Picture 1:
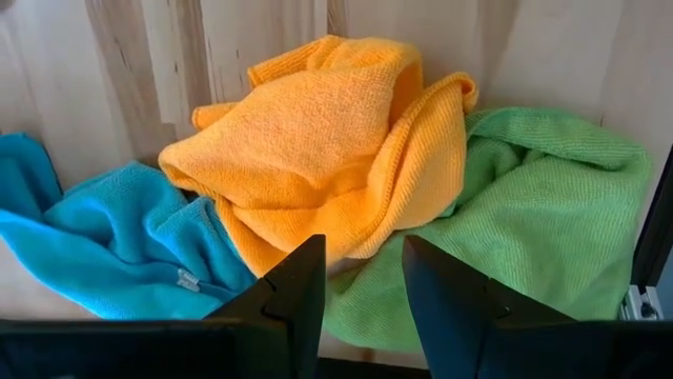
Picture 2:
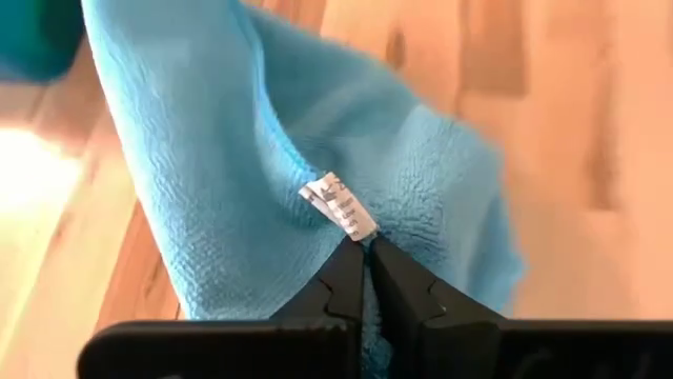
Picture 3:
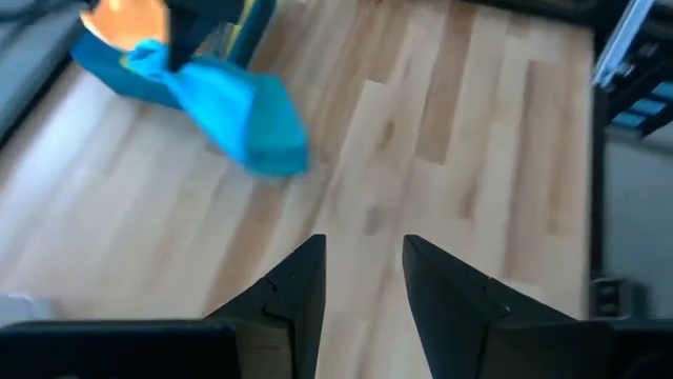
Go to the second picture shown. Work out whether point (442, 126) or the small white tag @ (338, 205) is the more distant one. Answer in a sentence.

Out of point (442, 126) and the small white tag @ (338, 205), the one further from the camera is point (442, 126).

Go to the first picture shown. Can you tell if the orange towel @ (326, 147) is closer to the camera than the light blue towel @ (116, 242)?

Yes.

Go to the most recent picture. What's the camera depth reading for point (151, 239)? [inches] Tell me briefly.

Point (151, 239) has a depth from the camera of 15.5 in.

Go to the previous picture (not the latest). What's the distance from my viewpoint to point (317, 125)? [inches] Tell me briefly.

The camera sees point (317, 125) at a depth of 6.1 in.

